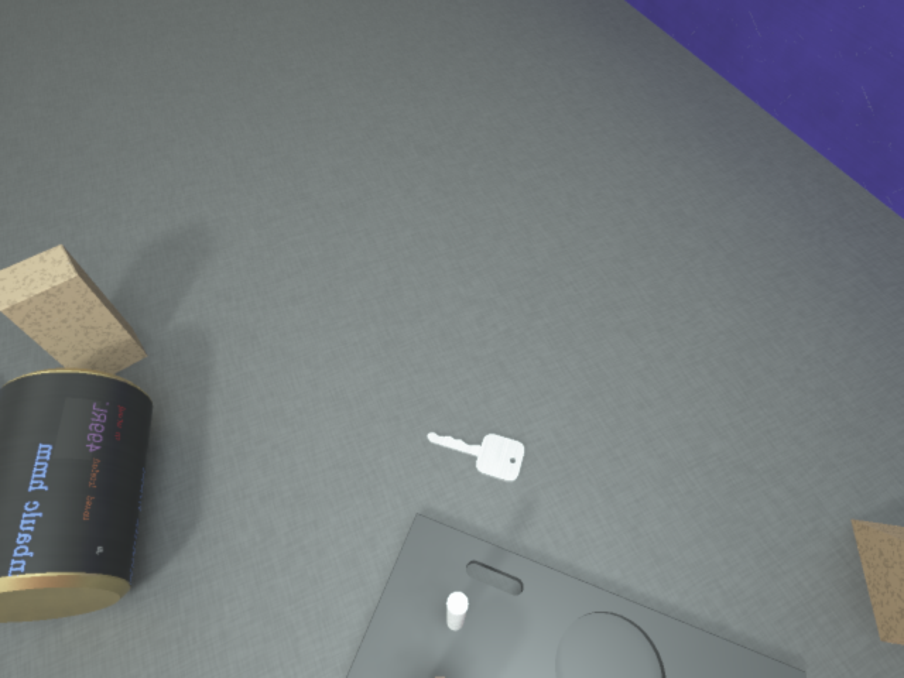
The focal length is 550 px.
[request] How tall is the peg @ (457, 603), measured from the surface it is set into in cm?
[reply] 6.0 cm.
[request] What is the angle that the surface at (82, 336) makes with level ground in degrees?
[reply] 90°.
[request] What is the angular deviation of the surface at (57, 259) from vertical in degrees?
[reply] 89°.
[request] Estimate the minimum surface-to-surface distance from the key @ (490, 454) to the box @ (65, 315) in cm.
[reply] 20.1 cm.
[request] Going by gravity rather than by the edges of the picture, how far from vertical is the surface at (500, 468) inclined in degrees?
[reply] 89°.
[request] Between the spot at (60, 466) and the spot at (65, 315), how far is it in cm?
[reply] 9.9 cm.
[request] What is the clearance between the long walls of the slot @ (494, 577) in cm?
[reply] 0.9 cm.
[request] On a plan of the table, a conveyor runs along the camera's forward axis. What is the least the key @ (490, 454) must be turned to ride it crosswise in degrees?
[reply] 18°.
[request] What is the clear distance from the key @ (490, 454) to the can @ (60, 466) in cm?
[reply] 15.9 cm.
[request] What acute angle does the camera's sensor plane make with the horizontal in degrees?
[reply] 33°.
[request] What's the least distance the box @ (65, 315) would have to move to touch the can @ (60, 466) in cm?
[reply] 3.1 cm.
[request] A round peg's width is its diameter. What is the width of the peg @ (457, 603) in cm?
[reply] 0.9 cm.
